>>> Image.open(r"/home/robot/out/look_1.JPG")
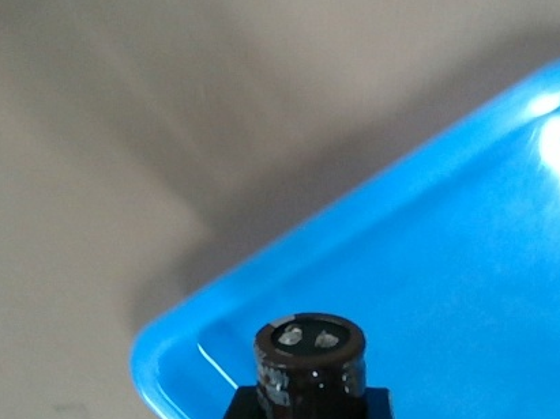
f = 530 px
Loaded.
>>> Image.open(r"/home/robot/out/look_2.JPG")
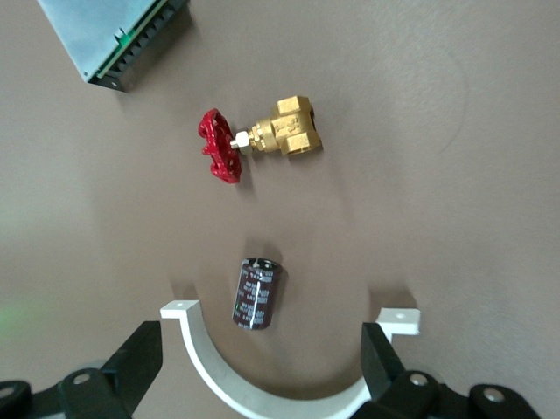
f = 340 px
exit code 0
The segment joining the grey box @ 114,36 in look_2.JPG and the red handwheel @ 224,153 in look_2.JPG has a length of 12 cm.
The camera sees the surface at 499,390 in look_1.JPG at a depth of 26 cm.
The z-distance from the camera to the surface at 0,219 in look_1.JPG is 28 cm.
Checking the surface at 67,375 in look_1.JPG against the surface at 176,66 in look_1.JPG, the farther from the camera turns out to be the surface at 67,375 in look_1.JPG.
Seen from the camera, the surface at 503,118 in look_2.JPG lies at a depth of 20 cm.
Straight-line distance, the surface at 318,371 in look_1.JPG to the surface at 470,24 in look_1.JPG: 15 cm.
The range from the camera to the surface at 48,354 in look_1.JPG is 31 cm.
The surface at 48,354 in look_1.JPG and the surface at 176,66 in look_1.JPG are 18 cm apart.
